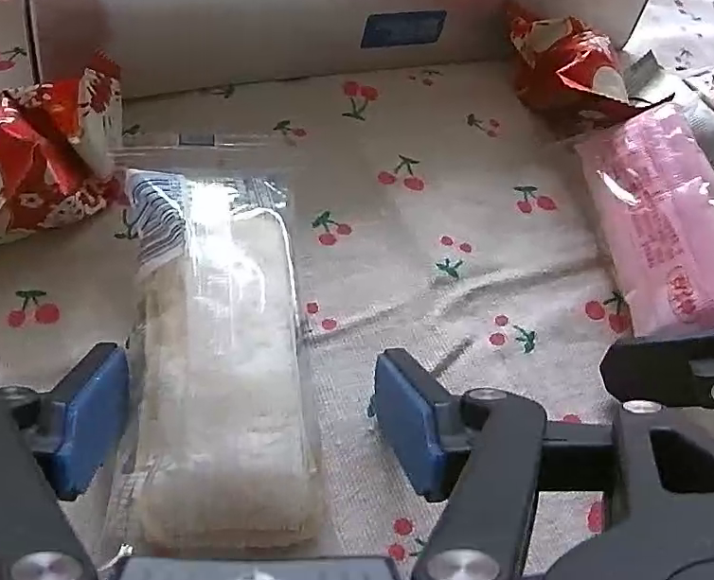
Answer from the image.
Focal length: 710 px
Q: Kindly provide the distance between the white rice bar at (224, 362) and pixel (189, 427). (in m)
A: 0.015
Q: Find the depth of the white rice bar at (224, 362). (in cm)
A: 14.2
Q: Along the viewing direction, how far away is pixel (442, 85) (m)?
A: 0.246
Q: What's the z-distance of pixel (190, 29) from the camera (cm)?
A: 20.2
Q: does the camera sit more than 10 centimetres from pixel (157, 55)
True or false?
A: true
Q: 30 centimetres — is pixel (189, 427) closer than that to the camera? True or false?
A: true
